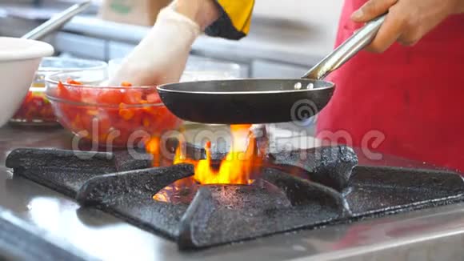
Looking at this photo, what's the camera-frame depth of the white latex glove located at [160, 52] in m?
1.77 m

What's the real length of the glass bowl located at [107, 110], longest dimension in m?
0.20 m

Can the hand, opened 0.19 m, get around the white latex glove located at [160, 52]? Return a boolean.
true

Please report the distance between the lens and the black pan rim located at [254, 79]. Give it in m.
1.52 m

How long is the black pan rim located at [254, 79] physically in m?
0.24 m

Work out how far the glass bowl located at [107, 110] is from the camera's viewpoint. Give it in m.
1.60 m

